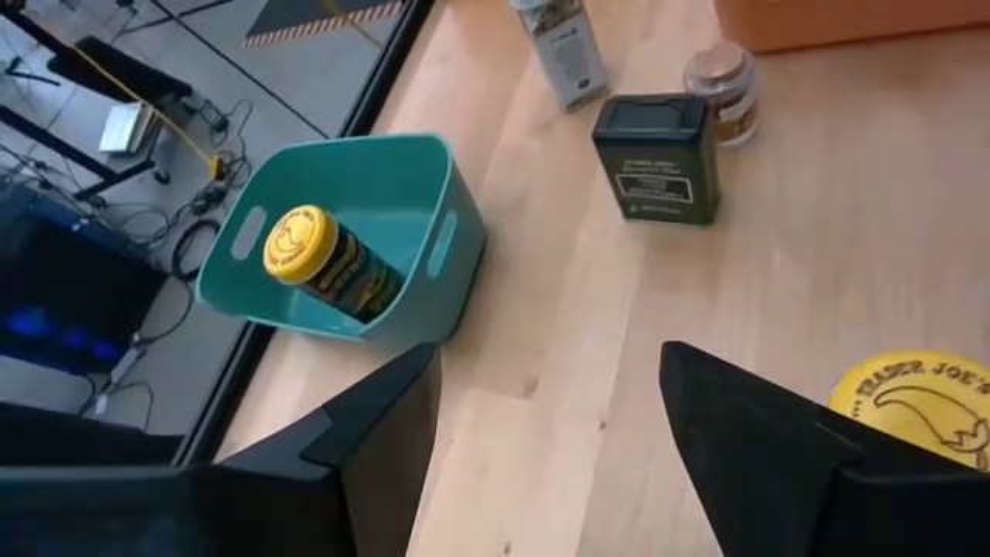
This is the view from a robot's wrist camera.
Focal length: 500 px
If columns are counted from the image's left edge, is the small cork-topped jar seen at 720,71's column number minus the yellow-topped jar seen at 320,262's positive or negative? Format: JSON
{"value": "positive"}
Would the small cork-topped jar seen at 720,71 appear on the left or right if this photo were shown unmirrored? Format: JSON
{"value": "right"}
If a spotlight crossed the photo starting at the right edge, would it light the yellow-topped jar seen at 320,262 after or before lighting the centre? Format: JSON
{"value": "after"}
